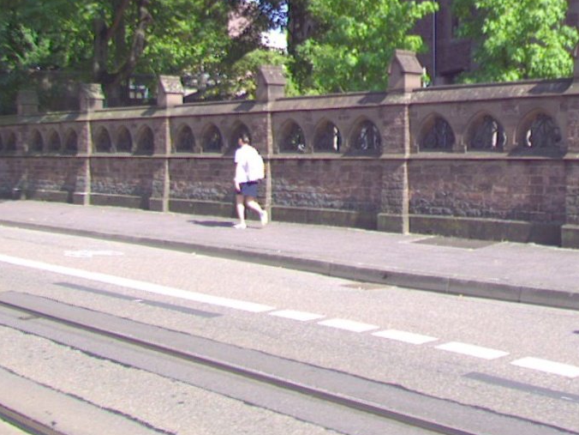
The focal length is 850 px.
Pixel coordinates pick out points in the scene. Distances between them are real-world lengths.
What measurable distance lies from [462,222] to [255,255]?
3071mm

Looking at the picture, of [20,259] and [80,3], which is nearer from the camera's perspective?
[20,259]

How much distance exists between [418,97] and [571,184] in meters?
3.13

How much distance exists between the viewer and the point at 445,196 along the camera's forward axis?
42.2 feet

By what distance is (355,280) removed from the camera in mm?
10713

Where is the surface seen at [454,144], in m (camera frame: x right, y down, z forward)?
(2.51, -1.07, 12.70)

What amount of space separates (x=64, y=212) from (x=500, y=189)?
1166cm

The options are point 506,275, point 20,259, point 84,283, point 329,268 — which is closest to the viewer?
point 506,275

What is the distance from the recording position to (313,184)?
15.3 metres

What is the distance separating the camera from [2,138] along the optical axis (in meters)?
25.4

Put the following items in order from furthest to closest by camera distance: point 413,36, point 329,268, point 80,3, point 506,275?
point 80,3
point 413,36
point 329,268
point 506,275

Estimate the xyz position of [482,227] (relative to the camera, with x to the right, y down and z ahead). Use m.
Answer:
(2.84, 0.16, 12.32)

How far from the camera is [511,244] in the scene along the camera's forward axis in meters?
11.6

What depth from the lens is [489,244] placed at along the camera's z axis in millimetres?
11904

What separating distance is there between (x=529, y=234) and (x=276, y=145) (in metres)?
5.88

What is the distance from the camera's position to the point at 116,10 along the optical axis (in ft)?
78.7

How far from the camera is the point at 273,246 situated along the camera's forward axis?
503 inches

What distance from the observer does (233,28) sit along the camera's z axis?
2924 centimetres

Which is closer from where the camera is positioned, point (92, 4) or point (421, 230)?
point (421, 230)

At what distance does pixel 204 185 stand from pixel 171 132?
5.57ft

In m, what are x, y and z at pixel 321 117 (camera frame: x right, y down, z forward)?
(0.59, -1.71, 15.00)

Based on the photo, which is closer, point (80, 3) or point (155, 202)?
point (155, 202)

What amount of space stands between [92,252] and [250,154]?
119 inches
